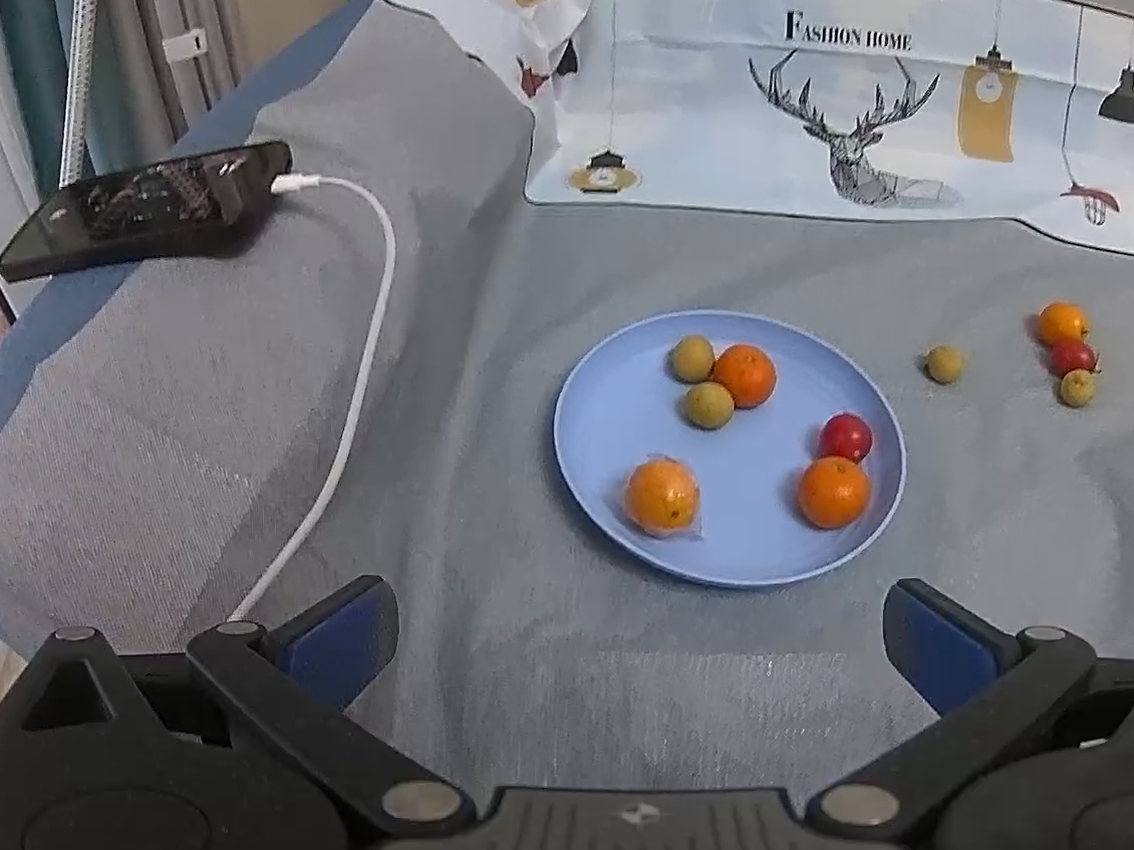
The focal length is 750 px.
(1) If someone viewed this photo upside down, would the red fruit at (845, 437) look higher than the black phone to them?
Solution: Yes.
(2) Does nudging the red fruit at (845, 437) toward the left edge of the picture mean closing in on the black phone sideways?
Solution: Yes.
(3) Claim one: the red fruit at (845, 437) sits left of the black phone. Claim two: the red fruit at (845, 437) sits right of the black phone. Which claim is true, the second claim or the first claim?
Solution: The second claim.
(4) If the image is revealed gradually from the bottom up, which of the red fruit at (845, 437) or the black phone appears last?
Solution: The black phone.
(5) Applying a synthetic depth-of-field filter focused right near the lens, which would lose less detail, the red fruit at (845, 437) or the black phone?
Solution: The black phone.
